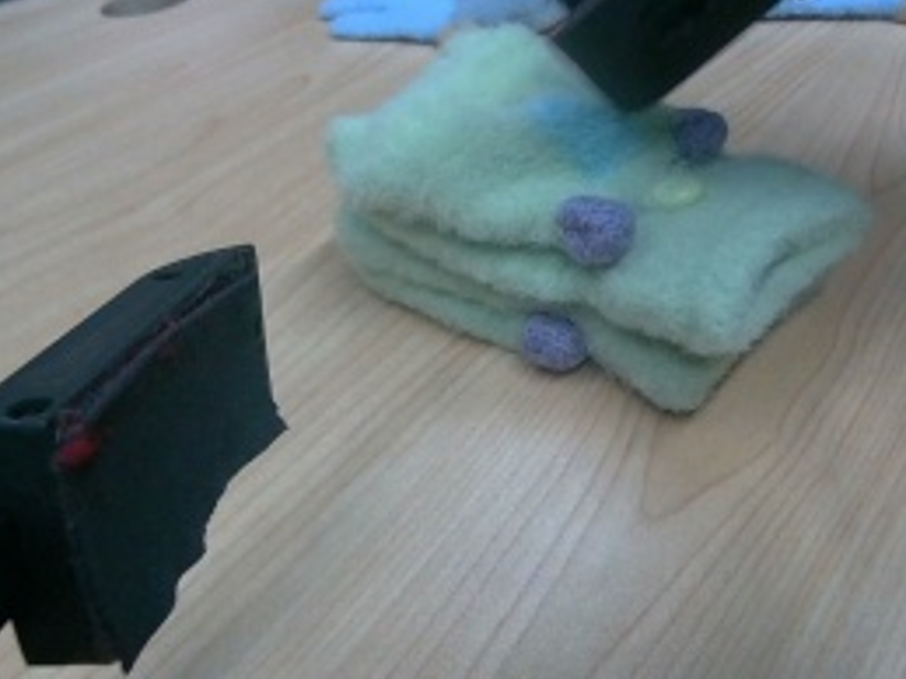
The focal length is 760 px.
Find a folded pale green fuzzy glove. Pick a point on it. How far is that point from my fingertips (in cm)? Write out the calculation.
Where the fingertips would meet: pixel (599, 310), depth ≈ 11.4 cm
Folded pale green fuzzy glove: pixel (617, 215), depth ≈ 15.4 cm
Forward = object depth - fingertip depth = 15.4 - 11.4 = 4.0 cm
Right of the fingertips ≈ 0.7 cm
Down from the fingertips ≈ -1.6 cm
Straight-line distance = √(forward² + right² + down²) = √(4.0² + 0.7² + (-1.6)²) = 4.4 cm
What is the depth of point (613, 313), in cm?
15.8
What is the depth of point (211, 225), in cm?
23.3
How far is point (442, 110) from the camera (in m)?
0.174
